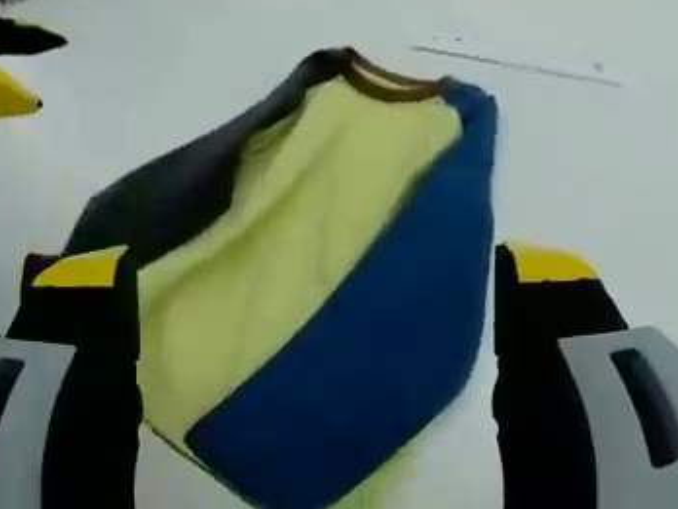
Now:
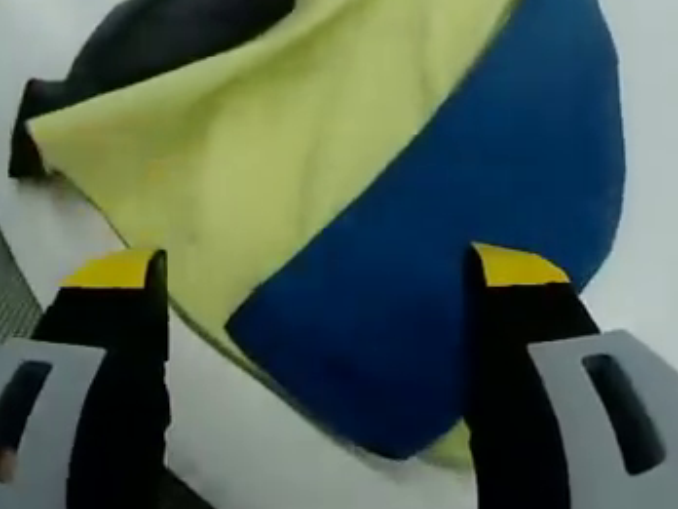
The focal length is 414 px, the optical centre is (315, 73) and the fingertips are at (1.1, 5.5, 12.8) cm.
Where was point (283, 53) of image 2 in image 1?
[219, 253]
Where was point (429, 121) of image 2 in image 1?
[327, 301]
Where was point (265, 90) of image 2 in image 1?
[207, 281]
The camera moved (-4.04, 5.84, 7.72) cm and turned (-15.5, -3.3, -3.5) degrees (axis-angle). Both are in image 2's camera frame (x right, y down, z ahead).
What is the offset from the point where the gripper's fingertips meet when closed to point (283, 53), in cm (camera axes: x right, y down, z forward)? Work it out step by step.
Match in image 1: (219, 253)
Lens distortion: too large to triangulate
Depth ≈ 23.4 cm
Right of the camera = (x - centre x) * depth / focal length = (283 - 315) * 23.4 / 414 = -1.8 cm
Down from the camera = (y - centre y) * depth / focal length = (53 - 73) * 23.4 / 414 = -1.1 cm
Offset = (right, down, depth) - fingertips = (-1.8, -1.1, 23.4) - (1.1, 5.5, 12.8) = (-2.9, -6.6, 10.6) cm
Between the fingers? no
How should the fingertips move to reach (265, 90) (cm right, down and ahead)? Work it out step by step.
Match in image 1: (207, 281)
Lens distortion: too large to triangulate
Depth ≈ 22.1 cm
Right of the camera = (x - centre x) * depth / focal length = (265 - 315) * 22.1 / 414 = -2.7 cm
Down from the camera = (y - centre y) * depth / focal length = (90 - 73) * 22.1 / 414 = 0.9 cm
Offset = (right, down, depth) - fingertips = (-2.7, 0.9, 22.1) - (1.1, 5.5, 12.8) = (-3.8, -4.6, 9.3) cm
Between the fingers? no
